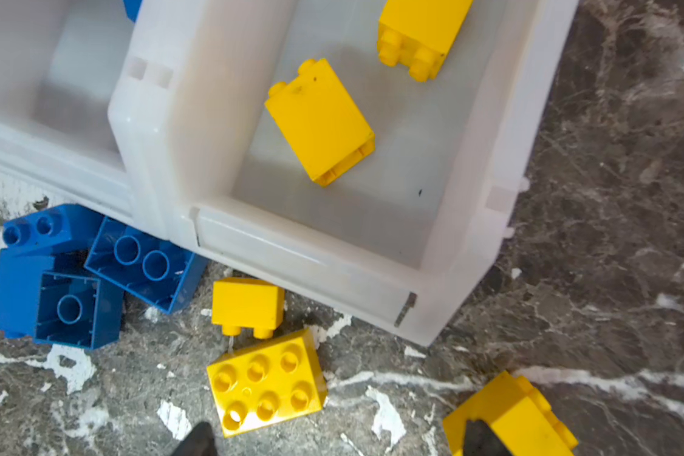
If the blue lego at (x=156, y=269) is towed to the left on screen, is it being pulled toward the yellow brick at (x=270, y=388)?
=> no
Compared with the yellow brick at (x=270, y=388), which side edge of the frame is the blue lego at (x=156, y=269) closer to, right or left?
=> left
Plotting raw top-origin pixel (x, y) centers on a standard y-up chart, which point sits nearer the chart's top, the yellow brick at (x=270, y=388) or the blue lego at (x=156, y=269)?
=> the yellow brick
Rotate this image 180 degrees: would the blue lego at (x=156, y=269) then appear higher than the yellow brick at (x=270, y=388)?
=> no
